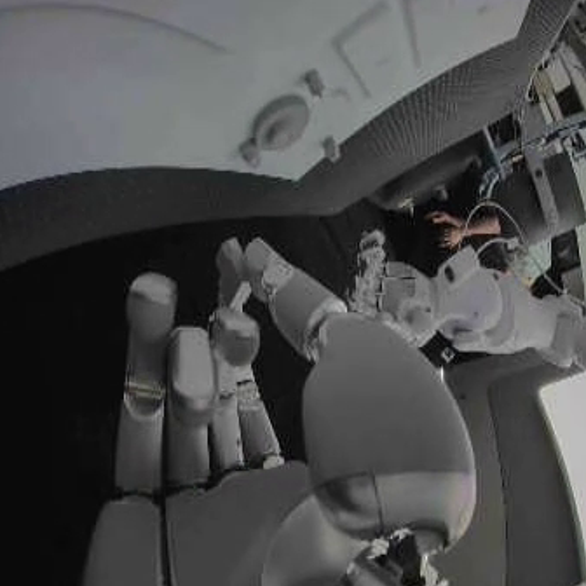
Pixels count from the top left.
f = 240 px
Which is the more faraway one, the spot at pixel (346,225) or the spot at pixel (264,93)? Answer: spot at pixel (346,225)
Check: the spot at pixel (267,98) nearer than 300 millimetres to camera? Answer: Yes.
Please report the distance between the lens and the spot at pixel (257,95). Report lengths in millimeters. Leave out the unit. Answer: 180
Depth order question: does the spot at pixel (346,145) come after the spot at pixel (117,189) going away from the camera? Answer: Yes.
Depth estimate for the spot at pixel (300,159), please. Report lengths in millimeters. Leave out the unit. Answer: 332
